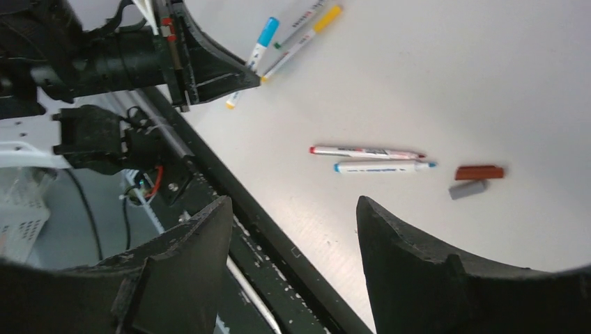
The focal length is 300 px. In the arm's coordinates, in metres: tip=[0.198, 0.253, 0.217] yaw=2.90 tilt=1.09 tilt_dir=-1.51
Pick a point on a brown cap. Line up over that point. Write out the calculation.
Brown cap: at (468, 172)
Going straight down, the gripper lands at: (392, 201)
Error right in the picture ≈ 0.076 m
Error up in the picture ≈ 0.028 m
Picture right, in the arm's axes = (cos(yaw), sin(yaw)) = (cos(2.90), sin(2.90)) = (-0.971, 0.239)
Picture up, in the arm's axes = (-sin(yaw), cos(yaw)) = (-0.239, -0.971)
Move = error right × picture right + error up × picture up = 0.076 × (-0.971, 0.239) + 0.028 × (-0.239, -0.971) = (-0.080, -0.009) m
Goal = tip + move = (0.198, 0.253) + (-0.080, -0.009) = (0.118, 0.244) m
Distance to move = √((-0.080)² + (-0.009)²) = 0.081 m
Lined up before the move (within 0.02 m)? 0.081 ≥ 0.02, so no
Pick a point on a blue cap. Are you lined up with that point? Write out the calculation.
Blue cap: at (272, 26)
Going straight down, the gripper lands at: (392, 201)
Error right in the picture ≈ -0.098 m
Error up in the picture ≈ 0.187 m
Picture right, in the arm's axes = (cos(yaw), sin(yaw)) = (cos(2.90), sin(2.90)) = (-0.971, 0.239)
Picture up, in the arm's axes = (-sin(yaw), cos(yaw)) = (-0.239, -0.971)
Move = error right × picture right + error up × picture up = -0.098 × (-0.971, 0.239) + 0.187 × (-0.239, -0.971) = (0.050, -0.205) m
Goal = tip + move = (0.198, 0.253) + (0.050, -0.205) = (0.248, 0.048) m
Distance to move = √(0.050² + (-0.205)²) = 0.211 m
Lined up (within 0.02 m)? 0.211 ≥ 0.02, so no
